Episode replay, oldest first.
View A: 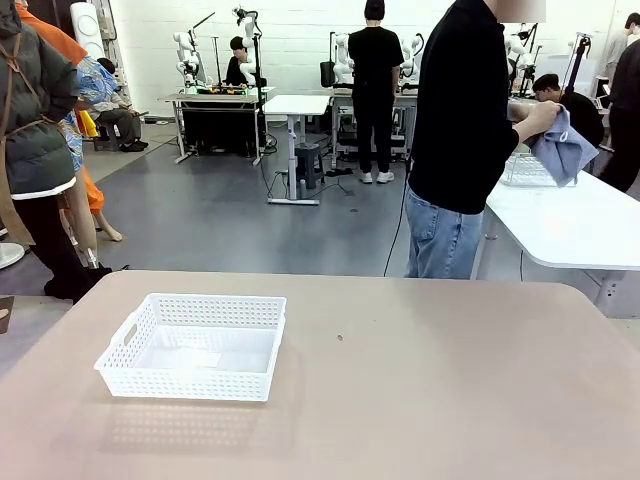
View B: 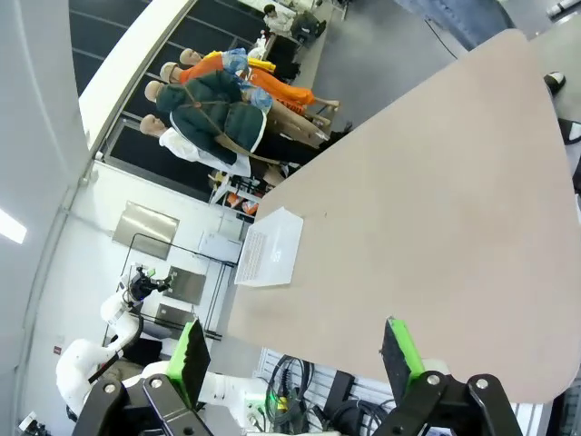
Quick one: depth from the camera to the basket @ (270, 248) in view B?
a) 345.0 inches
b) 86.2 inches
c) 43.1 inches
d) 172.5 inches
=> c) 43.1 inches
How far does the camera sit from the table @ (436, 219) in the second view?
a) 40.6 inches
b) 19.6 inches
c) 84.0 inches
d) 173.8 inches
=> b) 19.6 inches
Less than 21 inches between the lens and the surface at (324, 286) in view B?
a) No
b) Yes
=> a) No
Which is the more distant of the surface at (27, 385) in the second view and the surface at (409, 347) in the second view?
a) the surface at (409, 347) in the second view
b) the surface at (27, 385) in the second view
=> b) the surface at (27, 385) in the second view
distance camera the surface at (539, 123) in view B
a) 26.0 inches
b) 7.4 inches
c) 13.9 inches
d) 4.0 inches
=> c) 13.9 inches
